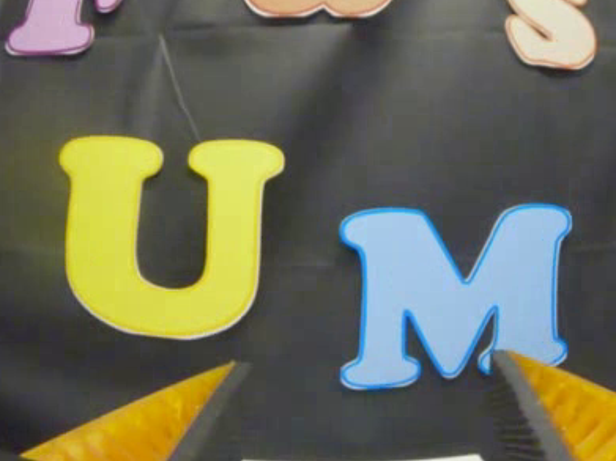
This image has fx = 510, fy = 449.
Does the spot at pixel x=583, y=439 appear deeper in the image than the spot at pixel x=257, y=342?
1: Yes
2: No
Answer:
2
i need the depth for the spot at pixel x=98, y=258
1: 69.3 centimeters
2: 16.0 centimeters
3: 33.3 centimeters
Answer:
1
Work out how far the spot at pixel x=575, y=202 is from the spot at pixel x=98, y=258.
1: 113.3 centimeters
2: 73.1 centimeters
Answer:
2
what depth is the spot at pixel x=575, y=202 at
1: 145.9 centimeters
2: 17.2 centimeters
3: 35.1 centimeters
4: 71.5 centimeters
Answer:
4
Can you measure the spot at pixel x=298, y=368 to the spot at pixel x=583, y=439?
1: 63.7 centimeters
2: 39.3 centimeters
Answer:
1
